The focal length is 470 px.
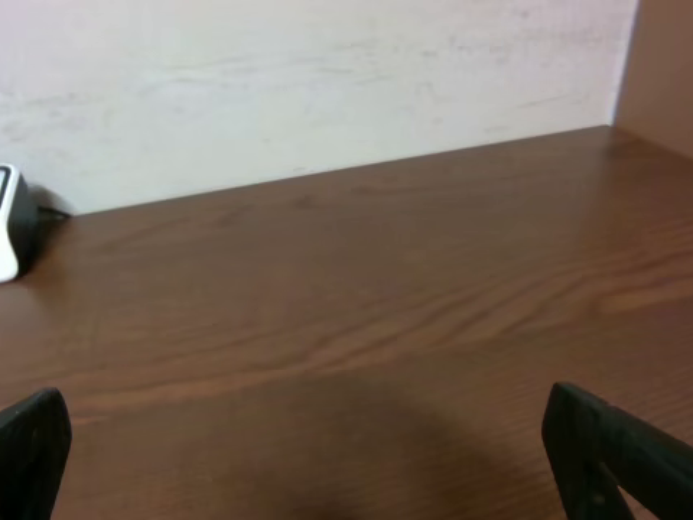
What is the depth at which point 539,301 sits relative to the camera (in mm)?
371

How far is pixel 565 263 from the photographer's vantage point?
0.408 metres

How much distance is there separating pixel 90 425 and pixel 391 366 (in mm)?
204

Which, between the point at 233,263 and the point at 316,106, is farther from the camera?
the point at 316,106

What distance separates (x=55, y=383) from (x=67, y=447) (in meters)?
0.287

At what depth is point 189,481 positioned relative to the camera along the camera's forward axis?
0.256 metres

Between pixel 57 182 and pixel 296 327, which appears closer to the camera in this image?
pixel 296 327

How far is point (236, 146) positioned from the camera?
0.551m

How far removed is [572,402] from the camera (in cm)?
8.9

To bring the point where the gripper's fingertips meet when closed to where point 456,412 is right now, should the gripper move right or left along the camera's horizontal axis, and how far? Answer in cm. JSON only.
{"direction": "right", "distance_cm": 7.5}

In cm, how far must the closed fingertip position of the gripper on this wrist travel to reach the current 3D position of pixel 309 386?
22.3

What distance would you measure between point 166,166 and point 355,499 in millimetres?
439

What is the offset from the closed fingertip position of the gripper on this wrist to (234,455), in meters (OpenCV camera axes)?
(-0.056, 0.080, 0.175)

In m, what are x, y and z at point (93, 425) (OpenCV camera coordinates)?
(-0.166, 0.108, 0.290)

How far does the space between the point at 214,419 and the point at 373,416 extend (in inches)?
3.94

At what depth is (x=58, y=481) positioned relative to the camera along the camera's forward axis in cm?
8.3

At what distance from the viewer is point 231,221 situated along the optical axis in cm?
50.8

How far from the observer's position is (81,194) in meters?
0.534

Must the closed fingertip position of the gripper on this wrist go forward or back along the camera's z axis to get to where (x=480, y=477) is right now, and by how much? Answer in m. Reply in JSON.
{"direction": "forward", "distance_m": 0.160}

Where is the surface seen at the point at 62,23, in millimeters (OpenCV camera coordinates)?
(-286, -238, 441)

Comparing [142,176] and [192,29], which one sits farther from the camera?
[142,176]

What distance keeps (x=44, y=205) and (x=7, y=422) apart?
22.01 inches

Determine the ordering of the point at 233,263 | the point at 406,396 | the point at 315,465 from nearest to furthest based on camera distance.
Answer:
the point at 315,465 < the point at 406,396 < the point at 233,263

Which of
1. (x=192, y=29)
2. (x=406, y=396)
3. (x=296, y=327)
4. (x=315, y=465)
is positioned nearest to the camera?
(x=315, y=465)

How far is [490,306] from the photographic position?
0.367m

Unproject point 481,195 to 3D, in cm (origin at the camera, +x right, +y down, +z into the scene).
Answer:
(14.3, -6.9, 51.9)

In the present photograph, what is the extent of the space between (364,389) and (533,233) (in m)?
0.240
